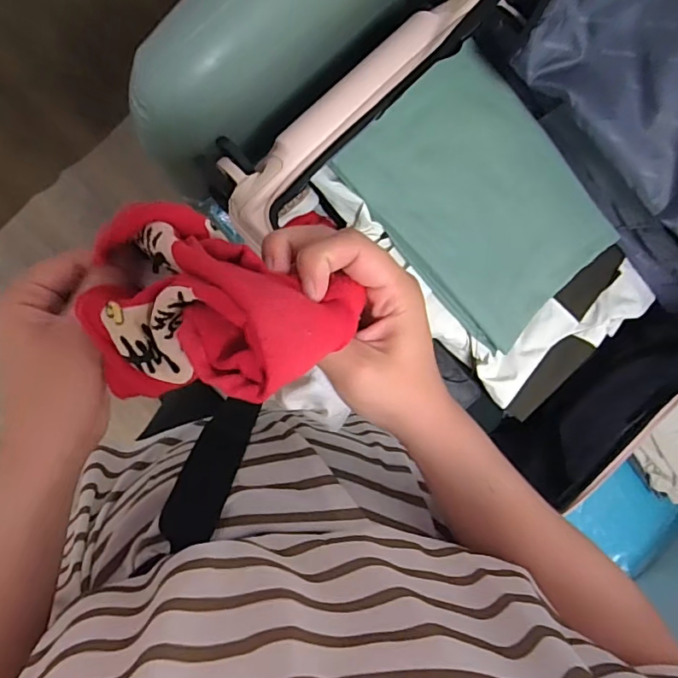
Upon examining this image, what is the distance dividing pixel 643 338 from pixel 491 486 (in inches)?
25.42

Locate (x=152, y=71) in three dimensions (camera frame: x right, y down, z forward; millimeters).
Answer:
(-185, -265, 515)

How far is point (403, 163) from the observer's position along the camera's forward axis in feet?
2.307

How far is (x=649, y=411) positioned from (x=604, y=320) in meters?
0.146

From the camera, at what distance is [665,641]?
29.7 cm

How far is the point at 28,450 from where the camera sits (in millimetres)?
245

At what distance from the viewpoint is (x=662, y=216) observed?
64.5cm

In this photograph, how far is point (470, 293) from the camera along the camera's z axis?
72.6 centimetres

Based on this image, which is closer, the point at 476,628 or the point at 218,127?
the point at 476,628

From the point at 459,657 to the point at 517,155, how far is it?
668 mm

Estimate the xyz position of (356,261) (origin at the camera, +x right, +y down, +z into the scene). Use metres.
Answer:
(0.008, -0.037, 0.250)

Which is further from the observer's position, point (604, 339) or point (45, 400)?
point (604, 339)

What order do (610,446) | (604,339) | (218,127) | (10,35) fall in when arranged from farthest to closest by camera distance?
(10,35)
(604,339)
(610,446)
(218,127)

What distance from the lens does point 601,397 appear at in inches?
29.99

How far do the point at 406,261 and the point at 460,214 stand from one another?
9.9 cm

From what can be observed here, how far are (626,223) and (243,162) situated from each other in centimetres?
53.9

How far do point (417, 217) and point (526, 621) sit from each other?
56.3 cm

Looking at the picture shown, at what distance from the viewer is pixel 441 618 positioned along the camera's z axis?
22.1 centimetres

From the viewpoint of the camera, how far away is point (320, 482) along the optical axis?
329 mm

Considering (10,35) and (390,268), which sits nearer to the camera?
(390,268)

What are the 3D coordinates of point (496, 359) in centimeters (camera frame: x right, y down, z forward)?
(23.2, 3.1, 76.5)

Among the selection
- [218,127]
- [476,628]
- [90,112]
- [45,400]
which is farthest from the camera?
[90,112]

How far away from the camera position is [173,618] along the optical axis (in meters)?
0.202
